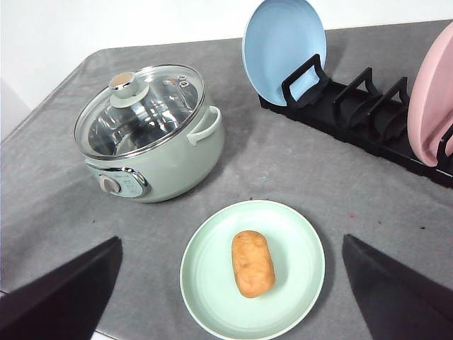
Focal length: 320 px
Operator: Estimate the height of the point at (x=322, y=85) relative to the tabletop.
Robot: 0.021 metres
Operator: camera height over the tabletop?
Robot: 0.431 metres
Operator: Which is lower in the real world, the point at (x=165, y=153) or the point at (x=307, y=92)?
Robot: the point at (x=307, y=92)
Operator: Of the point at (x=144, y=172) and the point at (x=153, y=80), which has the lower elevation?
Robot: the point at (x=144, y=172)
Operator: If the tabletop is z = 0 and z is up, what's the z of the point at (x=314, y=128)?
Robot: 0.000 metres
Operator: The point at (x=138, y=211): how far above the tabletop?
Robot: 0.000 metres
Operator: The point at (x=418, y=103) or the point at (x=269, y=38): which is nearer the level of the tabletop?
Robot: the point at (x=269, y=38)
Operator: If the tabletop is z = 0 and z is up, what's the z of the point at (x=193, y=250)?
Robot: 0.019 metres
